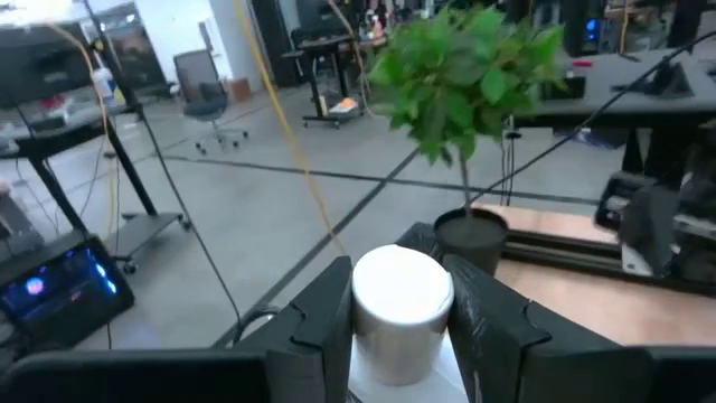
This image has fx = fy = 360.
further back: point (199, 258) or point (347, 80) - point (347, 80)
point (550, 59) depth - 1.3 feet
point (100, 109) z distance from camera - 7.3 feet
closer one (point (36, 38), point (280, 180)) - point (36, 38)
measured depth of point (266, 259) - 7.6 feet
